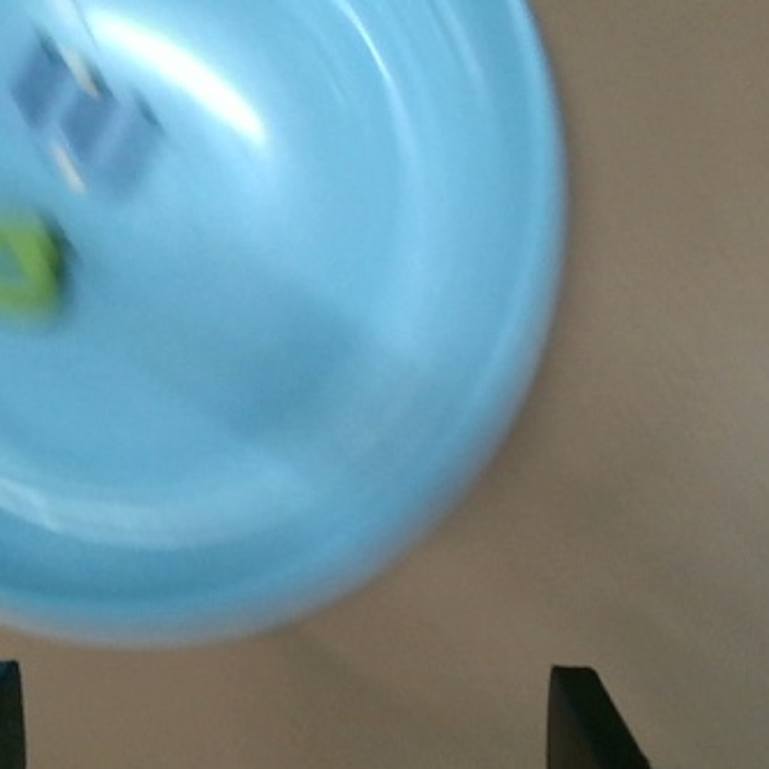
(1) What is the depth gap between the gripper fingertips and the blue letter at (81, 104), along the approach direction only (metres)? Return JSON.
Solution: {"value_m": 0.051}
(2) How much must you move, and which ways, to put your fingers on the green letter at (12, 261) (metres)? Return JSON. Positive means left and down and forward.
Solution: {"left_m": 0.068, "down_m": -0.086, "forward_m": 0.055}
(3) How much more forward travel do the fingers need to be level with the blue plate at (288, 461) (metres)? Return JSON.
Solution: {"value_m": 0.052}
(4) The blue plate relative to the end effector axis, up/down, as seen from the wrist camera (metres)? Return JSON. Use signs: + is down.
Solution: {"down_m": -0.038}
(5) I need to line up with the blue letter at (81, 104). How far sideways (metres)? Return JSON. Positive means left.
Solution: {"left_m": 0.049}
